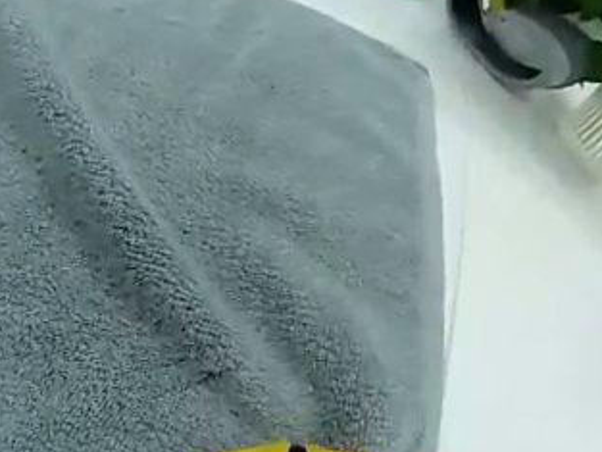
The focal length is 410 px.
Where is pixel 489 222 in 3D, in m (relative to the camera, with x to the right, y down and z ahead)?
(0.110, -0.003, 0.220)

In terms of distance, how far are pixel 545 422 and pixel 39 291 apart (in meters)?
0.23

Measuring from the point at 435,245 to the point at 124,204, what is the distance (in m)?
0.14

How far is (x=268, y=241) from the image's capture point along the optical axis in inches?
5.80

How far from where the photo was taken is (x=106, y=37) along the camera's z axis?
0.17 metres

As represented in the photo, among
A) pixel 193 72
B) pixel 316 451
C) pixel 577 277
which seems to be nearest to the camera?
pixel 316 451

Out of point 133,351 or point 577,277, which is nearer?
point 133,351

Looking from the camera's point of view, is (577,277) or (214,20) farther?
(577,277)

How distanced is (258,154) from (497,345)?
0.465ft

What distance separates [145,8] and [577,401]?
0.34 m

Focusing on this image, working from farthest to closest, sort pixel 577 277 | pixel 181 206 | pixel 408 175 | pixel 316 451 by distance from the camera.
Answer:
pixel 577 277 → pixel 408 175 → pixel 181 206 → pixel 316 451

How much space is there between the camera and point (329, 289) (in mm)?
145

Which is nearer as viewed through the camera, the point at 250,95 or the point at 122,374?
the point at 122,374

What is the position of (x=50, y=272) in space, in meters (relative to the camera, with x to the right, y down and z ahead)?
(-0.079, 0.013, 0.110)

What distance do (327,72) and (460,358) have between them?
0.559 ft

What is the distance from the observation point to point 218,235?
14.1 centimetres

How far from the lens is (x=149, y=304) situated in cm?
11.6

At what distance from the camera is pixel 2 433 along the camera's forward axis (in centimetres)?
7.9

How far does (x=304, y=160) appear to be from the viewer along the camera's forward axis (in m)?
0.18

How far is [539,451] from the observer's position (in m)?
0.15

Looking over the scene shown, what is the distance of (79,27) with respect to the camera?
0.555ft

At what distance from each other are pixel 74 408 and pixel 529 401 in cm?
19.5

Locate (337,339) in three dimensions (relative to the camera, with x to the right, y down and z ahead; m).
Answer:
(0.013, 0.039, 0.134)
